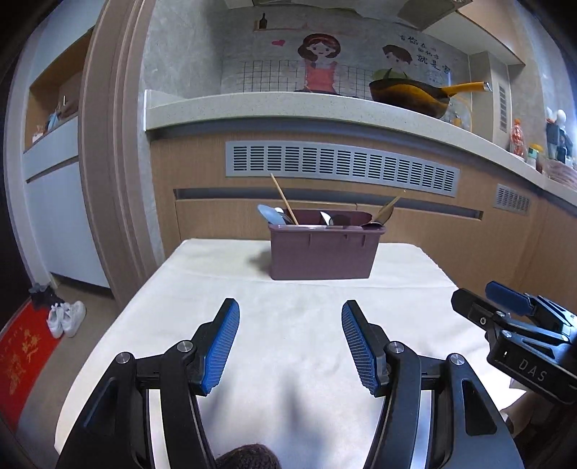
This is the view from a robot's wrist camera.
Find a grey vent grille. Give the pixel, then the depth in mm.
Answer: (343, 168), 457 mm
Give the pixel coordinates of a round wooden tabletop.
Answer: I can't answer that: there isn't a round wooden tabletop in the photo.
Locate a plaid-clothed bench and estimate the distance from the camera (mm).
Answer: I can't tell, because I don't see any plaid-clothed bench.
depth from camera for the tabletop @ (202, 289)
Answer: approx. 341 mm
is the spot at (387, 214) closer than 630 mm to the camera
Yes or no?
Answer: yes
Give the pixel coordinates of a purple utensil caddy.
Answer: (325, 254)
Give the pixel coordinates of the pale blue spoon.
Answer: (269, 214)
